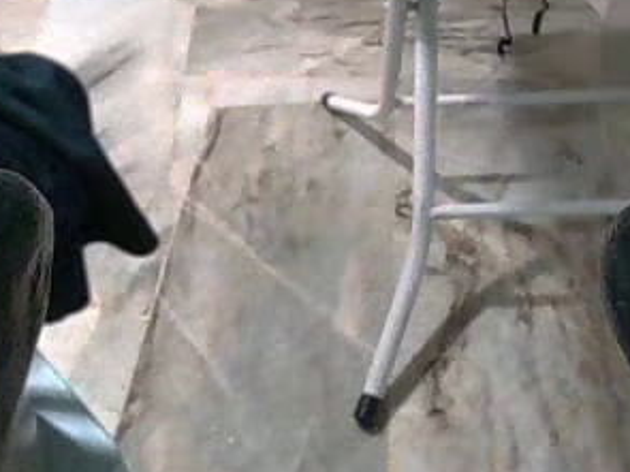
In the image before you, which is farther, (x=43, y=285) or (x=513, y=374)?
(x=513, y=374)

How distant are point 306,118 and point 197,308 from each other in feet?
1.382

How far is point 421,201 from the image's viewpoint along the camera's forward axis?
1.037 m

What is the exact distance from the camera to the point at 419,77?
988mm

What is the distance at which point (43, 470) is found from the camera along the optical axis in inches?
25.54

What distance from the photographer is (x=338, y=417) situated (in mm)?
1025

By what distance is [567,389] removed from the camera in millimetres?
1032

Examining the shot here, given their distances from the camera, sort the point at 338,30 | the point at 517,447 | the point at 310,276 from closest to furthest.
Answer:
1. the point at 517,447
2. the point at 310,276
3. the point at 338,30

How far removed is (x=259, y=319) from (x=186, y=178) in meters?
0.312

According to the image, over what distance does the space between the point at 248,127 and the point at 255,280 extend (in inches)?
13.39

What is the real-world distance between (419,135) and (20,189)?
3.072ft

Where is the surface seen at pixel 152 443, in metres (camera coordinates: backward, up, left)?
(-1.014, -0.236, 0.187)

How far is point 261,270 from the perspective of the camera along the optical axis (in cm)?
119.7

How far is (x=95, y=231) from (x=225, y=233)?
80.6cm

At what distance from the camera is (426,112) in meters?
0.995

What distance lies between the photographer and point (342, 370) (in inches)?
42.21

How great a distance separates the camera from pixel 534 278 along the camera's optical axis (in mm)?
1155

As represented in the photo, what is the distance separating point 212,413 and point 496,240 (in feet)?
1.483

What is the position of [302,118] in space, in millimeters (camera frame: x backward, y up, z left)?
(-1431, 194, 22)

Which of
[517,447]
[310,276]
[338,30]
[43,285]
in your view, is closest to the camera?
[43,285]

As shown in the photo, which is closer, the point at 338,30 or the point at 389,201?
the point at 389,201

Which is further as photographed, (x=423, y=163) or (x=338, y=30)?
(x=338, y=30)

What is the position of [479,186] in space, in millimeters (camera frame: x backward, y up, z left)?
(-1283, 73, -239)
